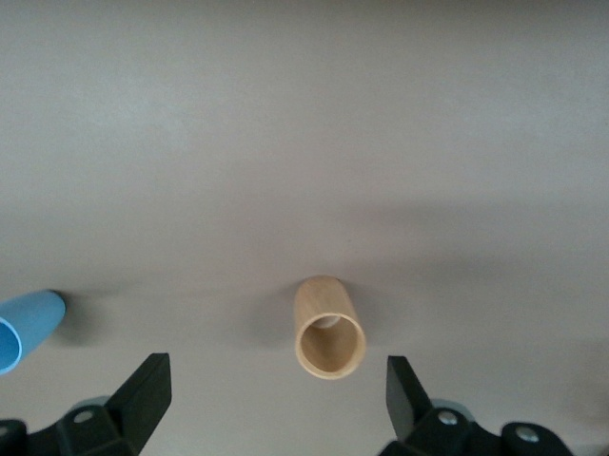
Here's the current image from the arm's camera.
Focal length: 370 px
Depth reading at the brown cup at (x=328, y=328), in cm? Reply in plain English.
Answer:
It's 51.6 cm away.
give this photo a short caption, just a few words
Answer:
two cups and a robot gripper
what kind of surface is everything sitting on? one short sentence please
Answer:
it's a plain, smooth, light grey surface.
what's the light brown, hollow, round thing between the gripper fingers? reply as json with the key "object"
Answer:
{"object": "cup"}
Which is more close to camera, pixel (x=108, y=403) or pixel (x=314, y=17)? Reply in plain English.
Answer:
Pixel (x=108, y=403) is closer.
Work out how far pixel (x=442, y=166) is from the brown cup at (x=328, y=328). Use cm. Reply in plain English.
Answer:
Roughly 27.1 cm.
